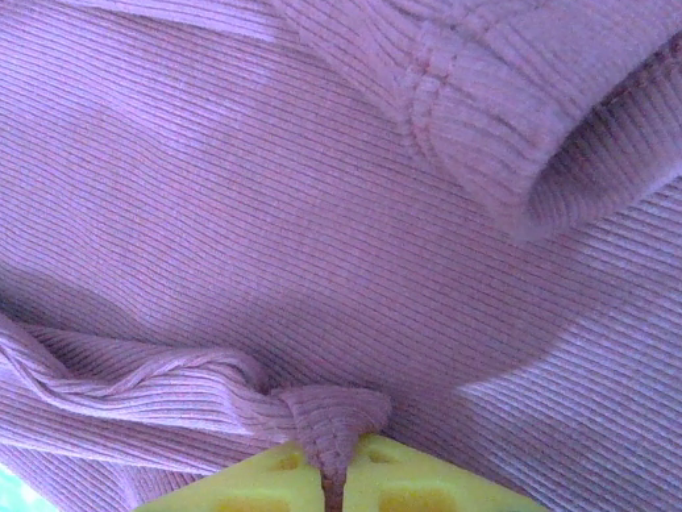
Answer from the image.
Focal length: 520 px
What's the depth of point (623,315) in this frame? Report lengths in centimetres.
8.5 centimetres.

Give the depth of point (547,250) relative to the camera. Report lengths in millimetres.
87 millimetres.

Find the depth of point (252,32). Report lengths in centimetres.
9.5 centimetres.

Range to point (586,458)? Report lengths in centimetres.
8.9 centimetres.

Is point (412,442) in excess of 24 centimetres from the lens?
No.

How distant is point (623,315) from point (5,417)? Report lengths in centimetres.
13.0 centimetres.

